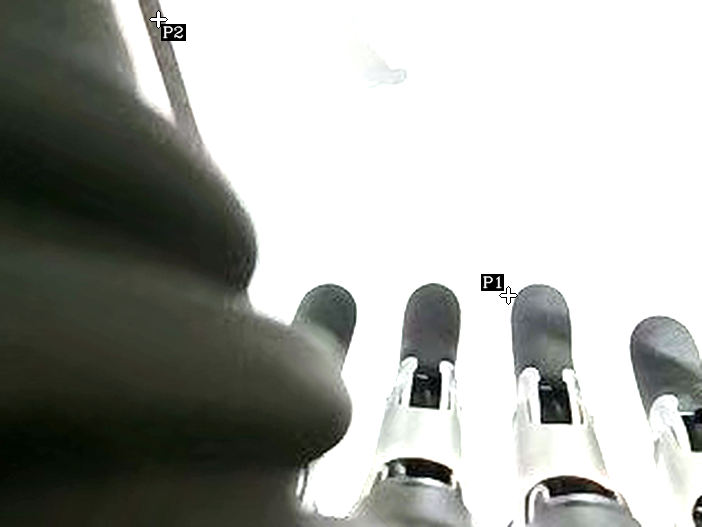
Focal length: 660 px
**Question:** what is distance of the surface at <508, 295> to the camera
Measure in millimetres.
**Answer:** 560

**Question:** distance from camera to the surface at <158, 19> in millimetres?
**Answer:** 510

